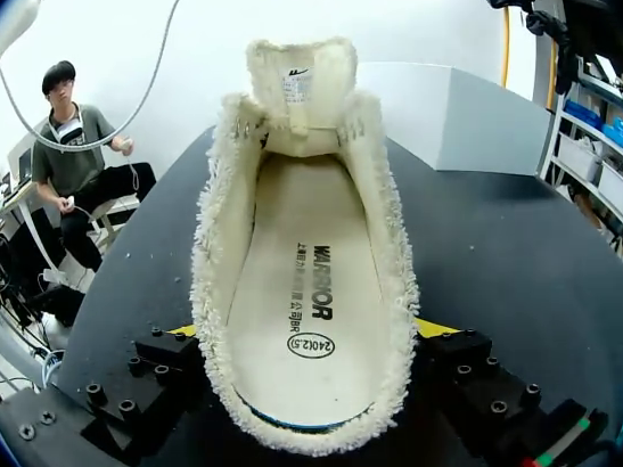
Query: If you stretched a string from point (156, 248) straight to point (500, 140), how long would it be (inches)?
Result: Approximately 17.7 in
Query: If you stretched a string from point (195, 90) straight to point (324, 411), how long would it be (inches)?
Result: Approximately 63.6 in
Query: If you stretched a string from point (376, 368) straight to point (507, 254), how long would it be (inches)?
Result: Approximately 6.5 in
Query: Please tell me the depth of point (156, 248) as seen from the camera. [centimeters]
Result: Approximately 16.8 cm
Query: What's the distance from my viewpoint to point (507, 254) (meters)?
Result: Approximately 0.152 m
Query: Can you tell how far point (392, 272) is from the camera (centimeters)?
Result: Approximately 7.9 cm
